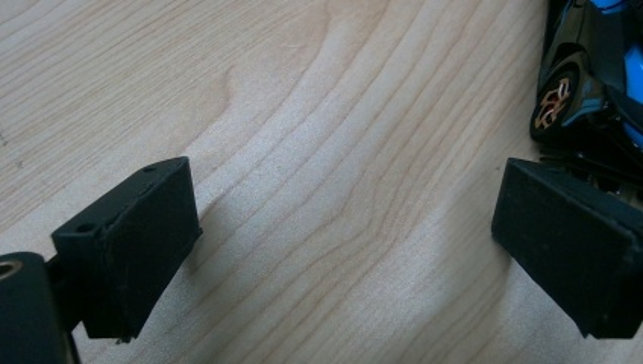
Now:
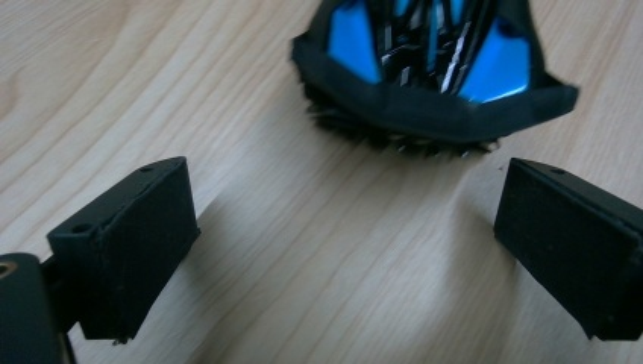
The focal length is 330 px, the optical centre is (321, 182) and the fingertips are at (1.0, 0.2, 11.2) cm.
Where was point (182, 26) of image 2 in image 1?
[387, 42]
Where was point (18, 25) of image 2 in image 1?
[226, 22]
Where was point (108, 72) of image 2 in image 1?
[317, 80]
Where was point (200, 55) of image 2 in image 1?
[408, 75]
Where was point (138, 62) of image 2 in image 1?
[347, 74]
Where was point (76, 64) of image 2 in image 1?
[284, 68]
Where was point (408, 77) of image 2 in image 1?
out of view
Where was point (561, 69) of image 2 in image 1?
out of view
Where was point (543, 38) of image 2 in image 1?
out of view
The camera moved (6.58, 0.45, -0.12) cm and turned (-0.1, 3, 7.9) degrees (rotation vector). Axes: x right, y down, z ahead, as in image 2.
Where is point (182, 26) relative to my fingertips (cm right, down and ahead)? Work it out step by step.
In image 1: (387, 42)
Lens distortion: small
With the camera's turn undone = (387, 42) rotated by (0.1, -3, -7.9) degrees = (350, 36)
Shift in x = 350 - 182 = 168 px
Pixels from centre = 350 - 321 = 29 px
Depth = (focal length × move right - pixels from centre × move ahead) / shift = (330 × 6.58 - 29 × (-0.12)) / 168 = (2171.4 - (-3.48)) / 168 = 2174.88 / 168 = 12.9 cm
Right of the camera = (x - centre x) × depth / focal length = (182 - 321) × 12.9 / 330 = -5.4 cm
Down from the camera = (y - centre y) × depth / focal length = (26 - 182) × 12.9 / 330 = -6.1 cm
Offset = (right, down, depth) - fingertips = (-5.4, -6.1, 12.9) - (1.0, 0.2, 11.2) = (-6.4, -6.3, 1.7) cm
Is that point where the fingertips would close? no
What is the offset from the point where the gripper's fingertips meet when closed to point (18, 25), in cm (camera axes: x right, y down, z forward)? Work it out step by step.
In image 1: (226, 22)
Lens distortion: small
With the camera's turn undone = (226, 22) rotated by (0.1, -3, -7.9) degrees = (185, 34)
Shift in x = 185 - 18 = 167 px
Pixels from centre = 185 - 321 = -136 px
Depth = (focal length × move right - pixels from centre × move ahead) / shift = (330 × 6.58 - (-136) × (-0.12)) / 167 = (2171.4 - 16.32) / 167 = 2155.08 / 167 = 12.9 cm
Right of the camera = (x - centre x) × depth / focal length = (18 - 321) × 12.9 / 330 = -11.8 cm
Down from the camera = (y - centre y) × depth / focal length = (25 - 182) × 12.9 / 330 = -6.1 cm
Offset = (right, down, depth) - fingertips = (-11.8, -6.1, 12.9) - (1.0, 0.2, 11.2) = (-12.8, -6.3, 1.7) cm
Is that point where the fingertips would close? no
